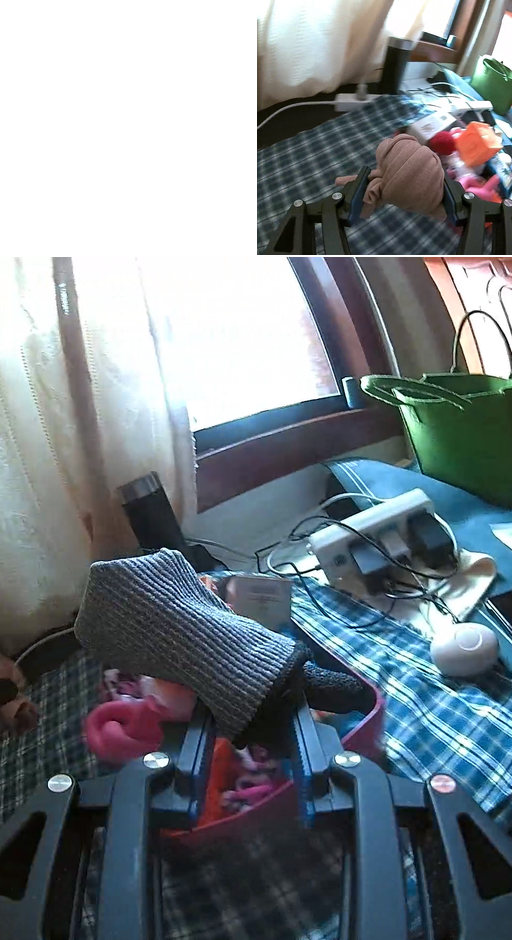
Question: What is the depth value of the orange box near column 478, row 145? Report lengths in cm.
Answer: 17.6

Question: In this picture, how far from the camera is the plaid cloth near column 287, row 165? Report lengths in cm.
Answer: 21.2

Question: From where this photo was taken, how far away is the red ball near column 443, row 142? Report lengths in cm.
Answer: 19.7

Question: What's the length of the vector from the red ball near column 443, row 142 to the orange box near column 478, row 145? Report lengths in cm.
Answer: 5.7

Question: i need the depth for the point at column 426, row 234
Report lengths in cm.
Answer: 16.1

